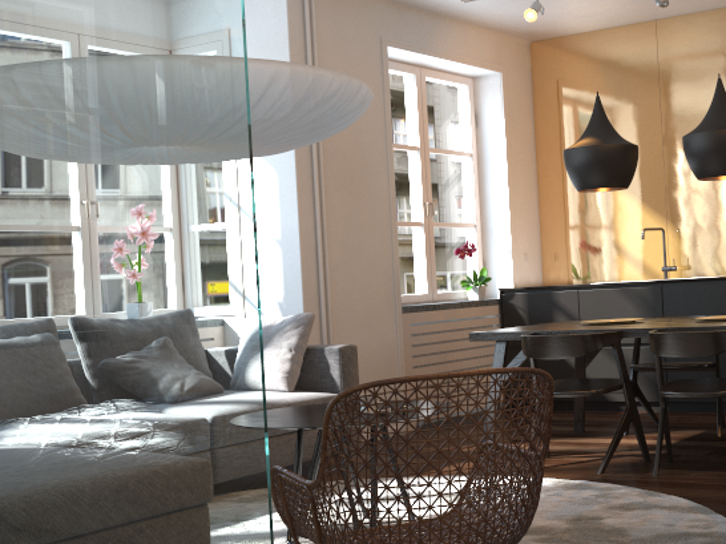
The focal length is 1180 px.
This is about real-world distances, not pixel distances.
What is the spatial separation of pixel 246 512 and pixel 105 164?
0.81 meters

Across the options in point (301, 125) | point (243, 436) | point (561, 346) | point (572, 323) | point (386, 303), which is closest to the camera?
point (243, 436)

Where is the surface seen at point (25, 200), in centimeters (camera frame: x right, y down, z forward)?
(-76, -16, 275)

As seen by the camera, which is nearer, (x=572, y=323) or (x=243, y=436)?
(x=243, y=436)

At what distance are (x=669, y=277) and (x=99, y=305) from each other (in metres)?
6.46

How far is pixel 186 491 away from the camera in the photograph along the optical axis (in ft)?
8.06

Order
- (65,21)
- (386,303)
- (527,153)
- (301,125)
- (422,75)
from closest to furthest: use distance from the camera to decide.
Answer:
(65,21) < (301,125) < (386,303) < (422,75) < (527,153)

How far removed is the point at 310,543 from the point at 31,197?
2.10m

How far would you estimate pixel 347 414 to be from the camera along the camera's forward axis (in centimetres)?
300

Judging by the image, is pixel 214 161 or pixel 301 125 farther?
pixel 301 125

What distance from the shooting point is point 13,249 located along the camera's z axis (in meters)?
2.78

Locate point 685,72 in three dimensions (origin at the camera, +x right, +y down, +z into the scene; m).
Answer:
(2.32, -1.44, 8.31)

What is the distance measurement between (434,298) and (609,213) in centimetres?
154

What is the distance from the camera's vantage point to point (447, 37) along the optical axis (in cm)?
817

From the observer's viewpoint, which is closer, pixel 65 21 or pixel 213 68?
pixel 213 68

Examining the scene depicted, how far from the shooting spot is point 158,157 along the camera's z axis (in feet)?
8.15

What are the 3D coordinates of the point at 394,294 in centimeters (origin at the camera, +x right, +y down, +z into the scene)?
(20, 14, 752)

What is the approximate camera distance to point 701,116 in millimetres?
8252

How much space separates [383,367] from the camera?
24.3ft

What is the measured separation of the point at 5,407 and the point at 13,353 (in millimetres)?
133

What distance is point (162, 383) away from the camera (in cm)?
249

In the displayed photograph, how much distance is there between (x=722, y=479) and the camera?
5147 millimetres

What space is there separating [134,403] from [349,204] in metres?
4.73
